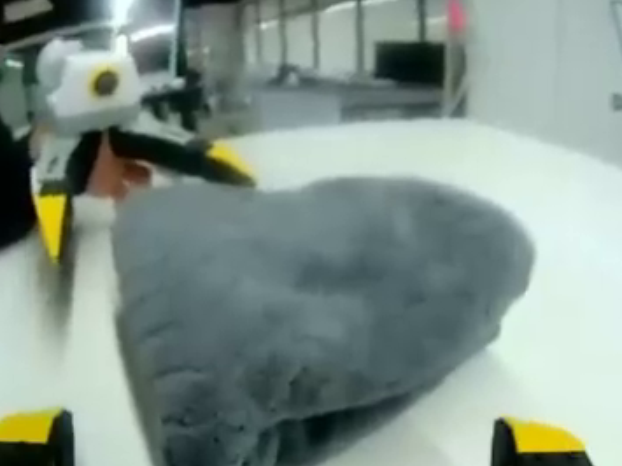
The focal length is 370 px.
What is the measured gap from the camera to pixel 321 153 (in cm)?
59.9

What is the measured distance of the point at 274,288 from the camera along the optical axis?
0.13 m

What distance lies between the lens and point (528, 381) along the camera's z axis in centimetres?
16.5

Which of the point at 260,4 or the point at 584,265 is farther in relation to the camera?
the point at 260,4

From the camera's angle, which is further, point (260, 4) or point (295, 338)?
point (260, 4)

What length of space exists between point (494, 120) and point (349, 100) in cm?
108.7

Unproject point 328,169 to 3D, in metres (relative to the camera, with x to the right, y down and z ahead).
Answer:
(0.025, -0.089, 0.515)

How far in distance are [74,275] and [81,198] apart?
235 millimetres

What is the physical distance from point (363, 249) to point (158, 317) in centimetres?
8.5

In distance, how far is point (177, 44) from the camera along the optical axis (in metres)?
0.62

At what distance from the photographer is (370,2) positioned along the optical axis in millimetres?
3736

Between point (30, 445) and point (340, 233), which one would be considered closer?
point (30, 445)

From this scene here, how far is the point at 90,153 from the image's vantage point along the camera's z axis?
26.9cm

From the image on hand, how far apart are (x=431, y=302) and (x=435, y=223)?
4.1 centimetres

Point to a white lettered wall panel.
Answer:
[600, 25]

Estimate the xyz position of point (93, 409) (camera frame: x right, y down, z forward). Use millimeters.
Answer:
(-105, 87, 146)

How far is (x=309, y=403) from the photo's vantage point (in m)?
0.11

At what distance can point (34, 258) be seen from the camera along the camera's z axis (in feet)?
0.95
